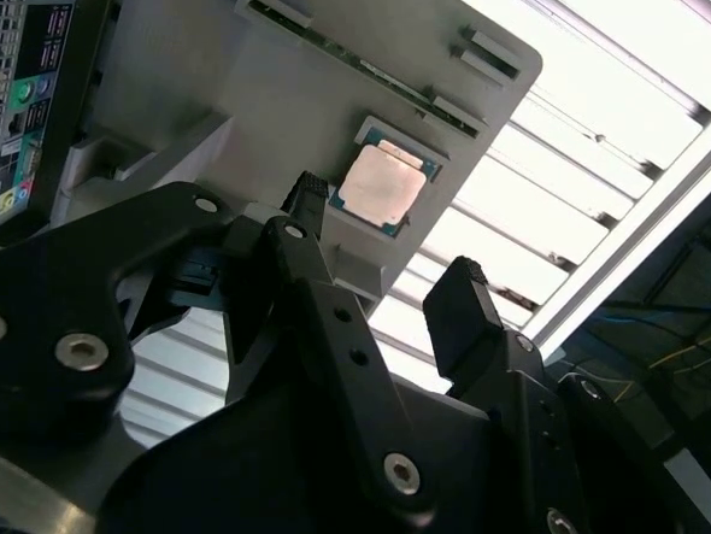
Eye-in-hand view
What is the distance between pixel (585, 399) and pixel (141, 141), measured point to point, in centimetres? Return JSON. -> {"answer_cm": 27.7}
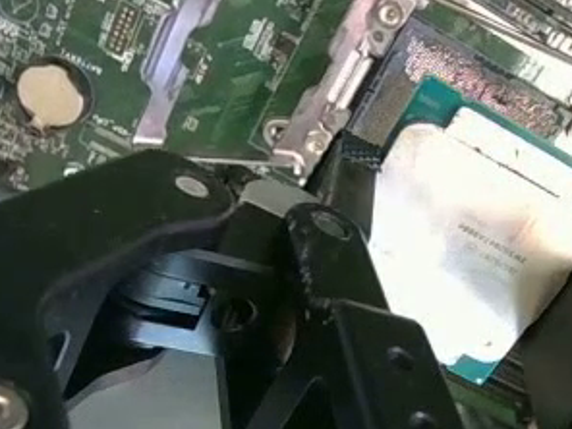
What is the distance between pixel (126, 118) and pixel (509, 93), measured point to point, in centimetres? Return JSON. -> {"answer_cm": 12.2}
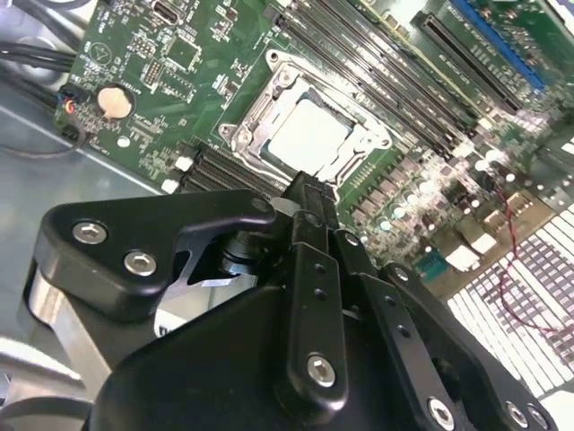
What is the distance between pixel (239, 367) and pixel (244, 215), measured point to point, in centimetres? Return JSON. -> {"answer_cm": 4.9}
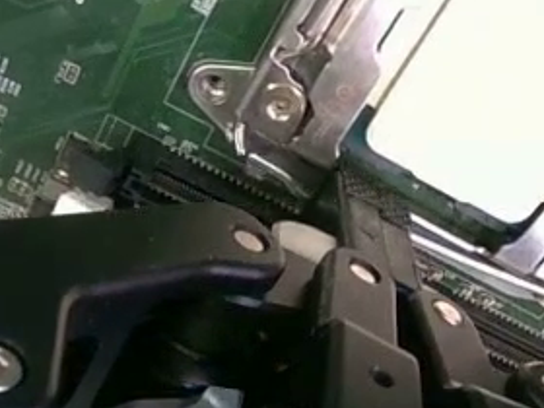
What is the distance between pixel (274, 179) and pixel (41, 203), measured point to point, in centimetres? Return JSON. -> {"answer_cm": 5.0}
